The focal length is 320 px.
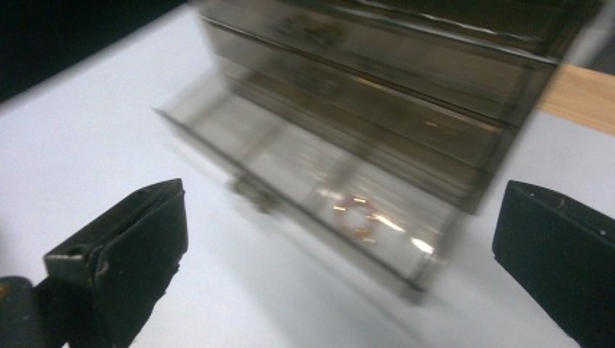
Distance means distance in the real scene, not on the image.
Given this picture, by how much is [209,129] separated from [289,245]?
13.1cm

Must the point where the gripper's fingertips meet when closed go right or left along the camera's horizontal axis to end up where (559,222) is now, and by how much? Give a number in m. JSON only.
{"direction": "right", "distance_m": 0.047}

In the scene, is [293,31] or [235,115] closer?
[293,31]

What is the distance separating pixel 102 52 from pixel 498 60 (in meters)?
0.456

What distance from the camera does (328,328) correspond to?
0.163 meters

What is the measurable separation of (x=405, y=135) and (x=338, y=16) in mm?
74

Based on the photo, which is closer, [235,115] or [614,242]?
[614,242]

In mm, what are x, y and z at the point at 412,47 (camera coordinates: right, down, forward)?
(47, -57, 140)

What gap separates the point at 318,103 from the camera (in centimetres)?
21.5

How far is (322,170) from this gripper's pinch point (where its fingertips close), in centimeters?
11.2

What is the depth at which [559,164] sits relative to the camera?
7.84 inches

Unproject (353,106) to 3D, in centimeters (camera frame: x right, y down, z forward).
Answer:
(2.9, -4.2, 19.5)

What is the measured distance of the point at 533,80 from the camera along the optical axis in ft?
0.378

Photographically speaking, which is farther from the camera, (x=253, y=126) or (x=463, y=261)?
(x=253, y=126)

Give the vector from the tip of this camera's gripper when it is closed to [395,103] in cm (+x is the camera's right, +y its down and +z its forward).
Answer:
(3.9, -4.5, 5.9)

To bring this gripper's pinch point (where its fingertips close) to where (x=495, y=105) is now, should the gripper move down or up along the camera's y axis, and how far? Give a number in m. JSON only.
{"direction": "up", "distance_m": 0.036}

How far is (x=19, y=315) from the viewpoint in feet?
0.157

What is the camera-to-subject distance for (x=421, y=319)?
15.9 cm

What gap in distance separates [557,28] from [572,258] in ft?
0.314

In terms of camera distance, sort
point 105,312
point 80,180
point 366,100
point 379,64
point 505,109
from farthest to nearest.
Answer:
1. point 80,180
2. point 366,100
3. point 379,64
4. point 505,109
5. point 105,312

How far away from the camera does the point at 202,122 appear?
0.274 m

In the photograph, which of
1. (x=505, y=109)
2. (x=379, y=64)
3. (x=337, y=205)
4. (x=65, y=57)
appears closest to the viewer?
(x=505, y=109)

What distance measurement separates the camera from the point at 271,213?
21.0 cm

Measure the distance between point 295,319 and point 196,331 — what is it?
0.180 feet

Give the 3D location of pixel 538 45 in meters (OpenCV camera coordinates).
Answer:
(0.084, -0.046, 0.113)

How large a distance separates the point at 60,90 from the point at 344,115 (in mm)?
331

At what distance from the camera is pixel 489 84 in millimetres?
128
